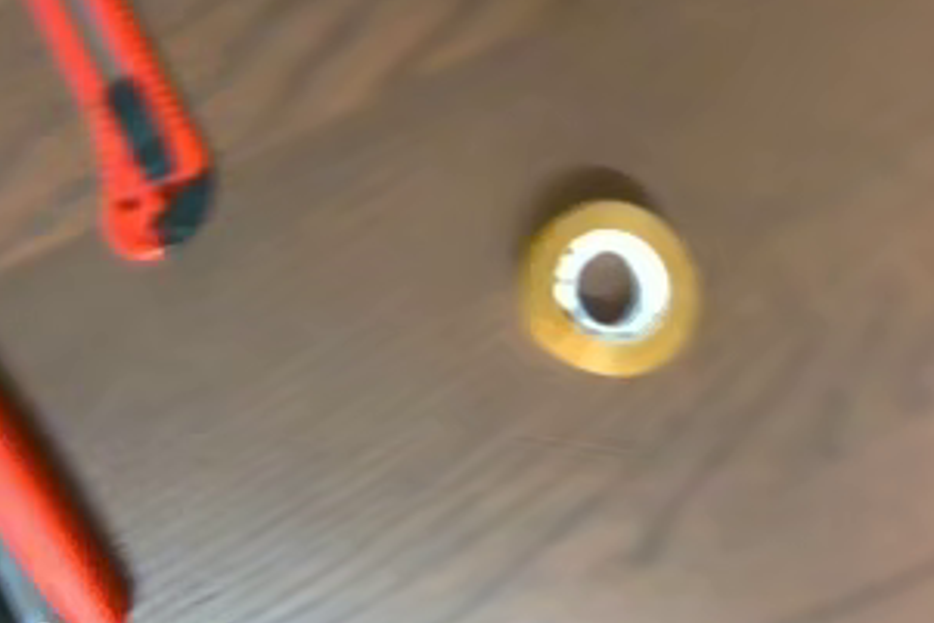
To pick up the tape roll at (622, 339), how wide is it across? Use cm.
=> roughly 5.7 centimetres
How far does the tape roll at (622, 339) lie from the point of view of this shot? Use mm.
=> The depth is 323 millimetres.
